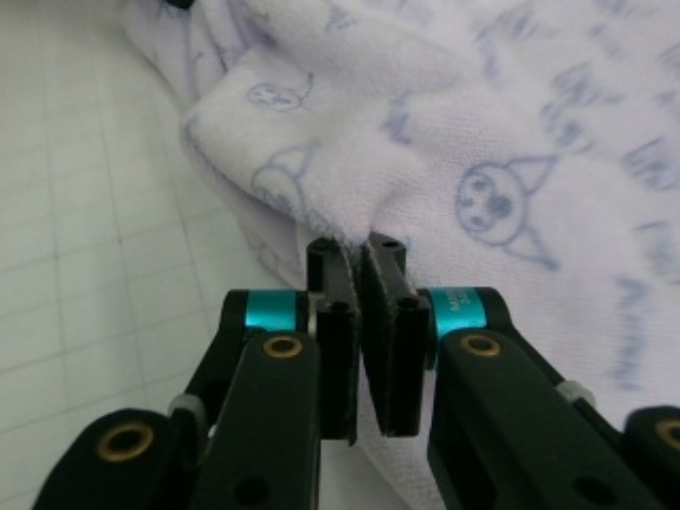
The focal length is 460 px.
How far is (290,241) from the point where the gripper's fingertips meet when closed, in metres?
0.04

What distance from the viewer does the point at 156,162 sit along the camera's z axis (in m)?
0.19

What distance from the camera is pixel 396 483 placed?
97 mm

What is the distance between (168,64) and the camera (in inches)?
8.29

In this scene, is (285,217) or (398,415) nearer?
(398,415)

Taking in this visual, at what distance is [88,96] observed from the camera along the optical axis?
0.20 meters

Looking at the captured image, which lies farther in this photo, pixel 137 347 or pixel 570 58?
pixel 570 58

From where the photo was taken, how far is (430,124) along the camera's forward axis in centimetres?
14.6

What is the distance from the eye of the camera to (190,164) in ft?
0.61

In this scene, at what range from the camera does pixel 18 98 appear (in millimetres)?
202

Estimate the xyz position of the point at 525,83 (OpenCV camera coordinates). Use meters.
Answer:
(0.087, -0.080, 0.223)

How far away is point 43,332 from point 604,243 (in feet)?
0.62

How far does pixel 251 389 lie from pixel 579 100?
0.714 feet

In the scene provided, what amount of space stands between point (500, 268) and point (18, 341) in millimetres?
155

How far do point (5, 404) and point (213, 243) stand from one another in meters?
0.08

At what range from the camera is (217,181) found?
0.16 metres

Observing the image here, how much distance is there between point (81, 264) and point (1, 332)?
0.109ft

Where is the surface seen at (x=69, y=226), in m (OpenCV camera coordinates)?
(-0.103, -0.011, 0.168)

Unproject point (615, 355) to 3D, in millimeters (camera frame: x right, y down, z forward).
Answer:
(76, 28, 134)

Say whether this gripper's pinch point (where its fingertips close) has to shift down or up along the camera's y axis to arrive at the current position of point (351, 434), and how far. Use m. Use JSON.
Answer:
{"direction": "down", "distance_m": 0.027}

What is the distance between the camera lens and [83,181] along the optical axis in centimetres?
17.9

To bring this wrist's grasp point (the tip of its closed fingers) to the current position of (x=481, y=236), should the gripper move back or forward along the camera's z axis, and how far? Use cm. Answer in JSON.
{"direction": "forward", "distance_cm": 3.1}

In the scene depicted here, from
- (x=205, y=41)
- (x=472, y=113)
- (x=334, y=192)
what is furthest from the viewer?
(x=205, y=41)

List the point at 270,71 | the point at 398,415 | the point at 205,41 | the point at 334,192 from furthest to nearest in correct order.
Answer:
the point at 205,41
the point at 270,71
the point at 334,192
the point at 398,415

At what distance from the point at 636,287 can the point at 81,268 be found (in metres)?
0.18

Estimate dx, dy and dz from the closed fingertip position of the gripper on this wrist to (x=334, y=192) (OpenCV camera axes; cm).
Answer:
(-0.1, -2.4, 1.4)
